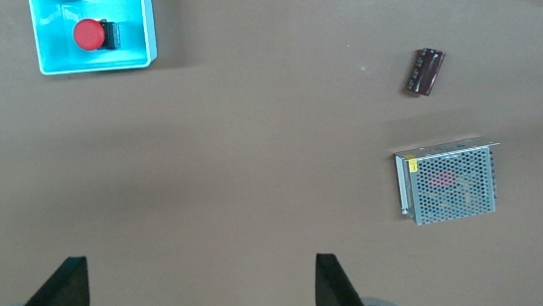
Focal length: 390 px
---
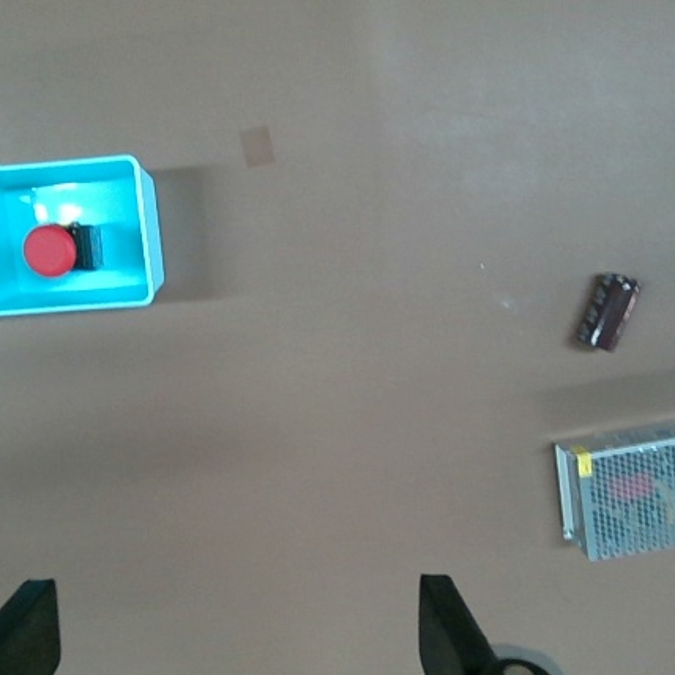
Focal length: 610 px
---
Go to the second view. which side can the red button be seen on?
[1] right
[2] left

2

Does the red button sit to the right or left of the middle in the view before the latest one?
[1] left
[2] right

1

